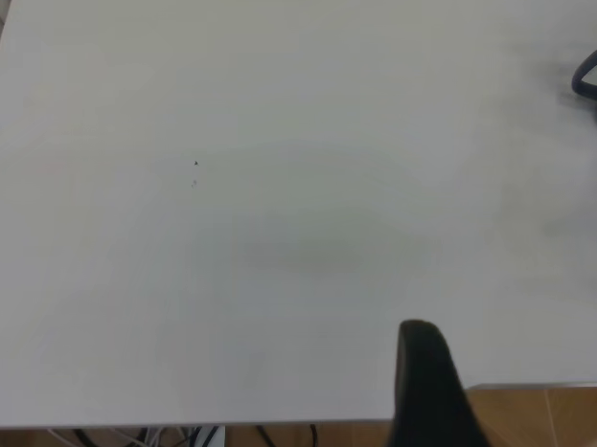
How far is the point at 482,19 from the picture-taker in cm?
61.2

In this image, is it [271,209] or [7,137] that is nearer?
[271,209]

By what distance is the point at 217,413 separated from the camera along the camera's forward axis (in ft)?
1.47

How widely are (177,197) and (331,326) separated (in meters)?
0.18

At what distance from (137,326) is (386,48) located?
36.3 centimetres

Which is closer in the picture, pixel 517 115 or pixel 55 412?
pixel 55 412

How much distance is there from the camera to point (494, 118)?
0.56m

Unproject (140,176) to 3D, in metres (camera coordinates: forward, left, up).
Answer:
(0.539, 0.144, 0.043)

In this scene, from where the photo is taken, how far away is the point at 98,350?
1.540 ft

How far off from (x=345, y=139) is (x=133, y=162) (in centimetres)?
19.7

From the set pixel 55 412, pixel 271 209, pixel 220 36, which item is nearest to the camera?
pixel 55 412

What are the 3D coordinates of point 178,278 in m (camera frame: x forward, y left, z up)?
(0.495, 0.101, -0.046)

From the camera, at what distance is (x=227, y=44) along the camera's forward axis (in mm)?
605

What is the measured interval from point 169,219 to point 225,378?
0.492 ft

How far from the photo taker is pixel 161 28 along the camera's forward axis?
616 millimetres

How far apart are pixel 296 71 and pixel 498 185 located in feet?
0.74

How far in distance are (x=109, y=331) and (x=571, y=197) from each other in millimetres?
410

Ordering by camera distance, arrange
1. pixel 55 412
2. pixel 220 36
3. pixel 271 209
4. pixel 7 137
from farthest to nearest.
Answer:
pixel 220 36 > pixel 7 137 > pixel 271 209 > pixel 55 412

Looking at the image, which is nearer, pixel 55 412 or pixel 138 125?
pixel 55 412

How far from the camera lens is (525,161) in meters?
0.54

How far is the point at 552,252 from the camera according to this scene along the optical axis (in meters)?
0.50

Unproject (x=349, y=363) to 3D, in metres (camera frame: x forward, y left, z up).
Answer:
(0.461, -0.040, -0.110)

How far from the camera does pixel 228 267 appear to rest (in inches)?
19.61
